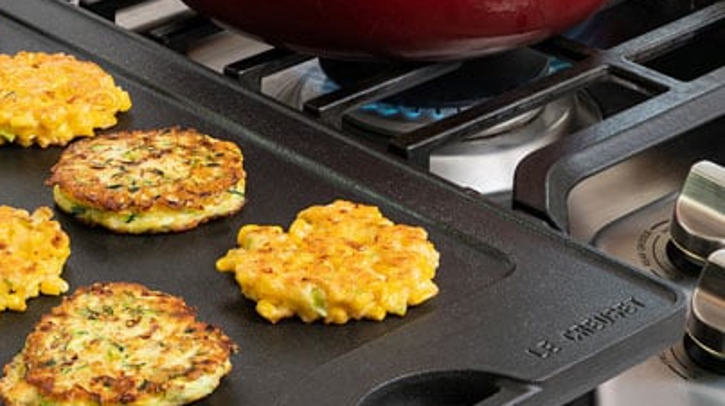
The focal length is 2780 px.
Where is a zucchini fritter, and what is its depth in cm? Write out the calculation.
Location: (116, 358)
Edge pixels: (0, 378), (231, 340)
Apparent size = √((231 − 0)² + (378 − 340)²) = 234 px
Physical size ≈ 9.2 cm
Distance = focal length × physical size / apparent size = 2780 × 9.2 / 234 = 109.3 cm
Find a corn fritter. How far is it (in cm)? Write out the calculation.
Location: (333, 264)
Edge pixels: (216, 266), (438, 264)
Apparent size = √((438 − 216)² + (266 − 264)²) = 222 px
Physical size ≈ 9.2 cm
Distance = focal length × physical size / apparent size = 2780 × 9.2 / 222 = 115.2 cm
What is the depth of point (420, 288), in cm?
114.4
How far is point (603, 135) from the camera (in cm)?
127.0
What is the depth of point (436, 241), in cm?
119.0
